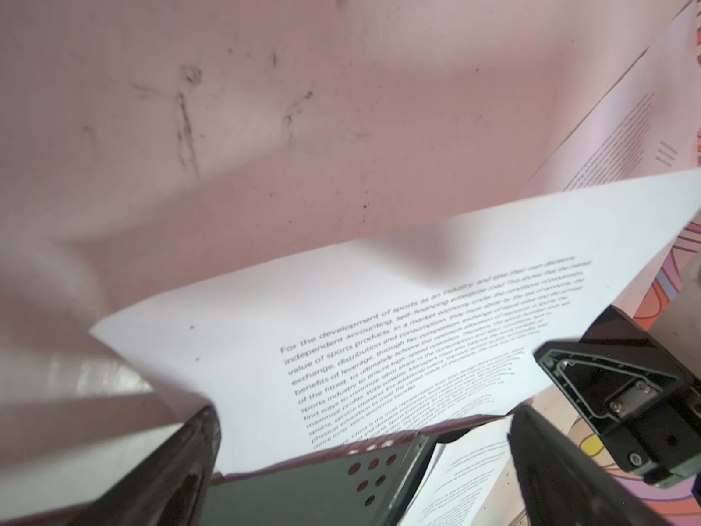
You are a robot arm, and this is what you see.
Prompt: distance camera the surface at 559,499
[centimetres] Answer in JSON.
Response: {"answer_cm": 7.4}

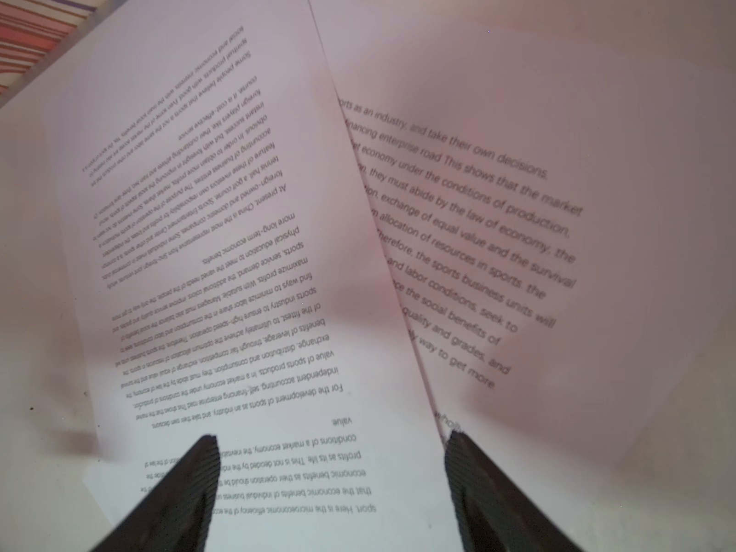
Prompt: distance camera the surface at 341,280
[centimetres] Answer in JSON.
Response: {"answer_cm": 12.9}

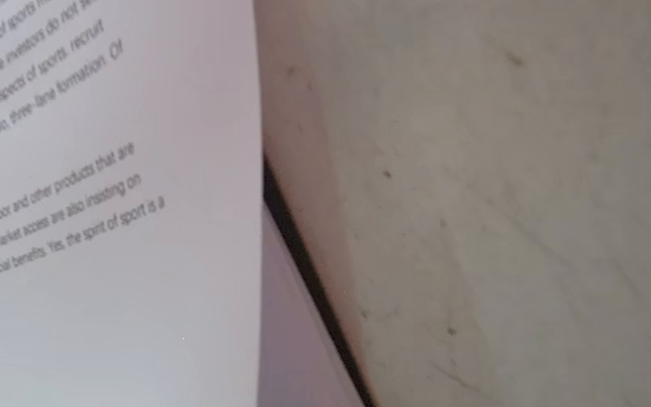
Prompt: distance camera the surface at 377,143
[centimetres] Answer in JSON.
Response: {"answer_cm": 10.8}

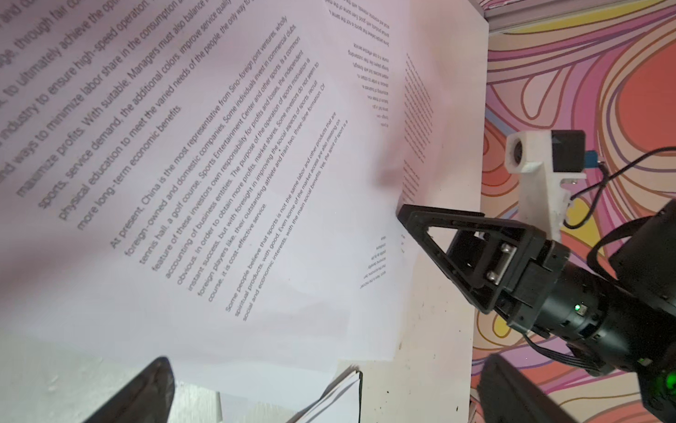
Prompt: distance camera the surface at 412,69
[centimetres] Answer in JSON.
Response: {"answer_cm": 31.3}

